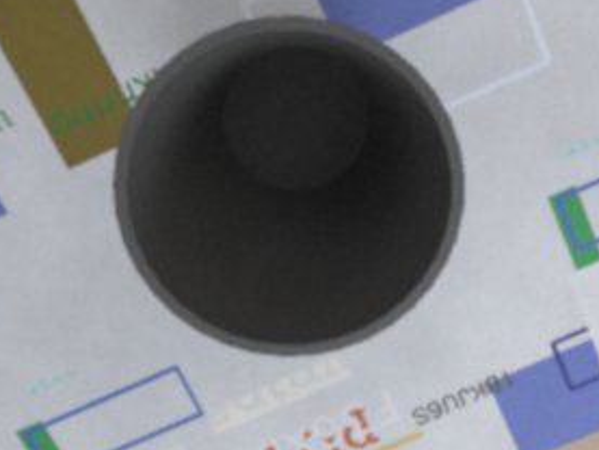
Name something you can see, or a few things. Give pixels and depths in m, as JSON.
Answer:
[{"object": "cup", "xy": [288, 184], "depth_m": 0.310}]

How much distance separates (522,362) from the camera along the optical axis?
1.091 feet

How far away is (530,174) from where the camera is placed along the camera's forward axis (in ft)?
1.02

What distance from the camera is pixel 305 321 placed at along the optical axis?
0.725 ft

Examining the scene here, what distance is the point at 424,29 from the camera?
0.30 meters

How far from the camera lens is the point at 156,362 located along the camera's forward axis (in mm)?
333

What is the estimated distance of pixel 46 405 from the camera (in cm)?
33.8

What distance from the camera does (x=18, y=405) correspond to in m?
0.34

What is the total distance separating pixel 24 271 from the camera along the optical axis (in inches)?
12.73
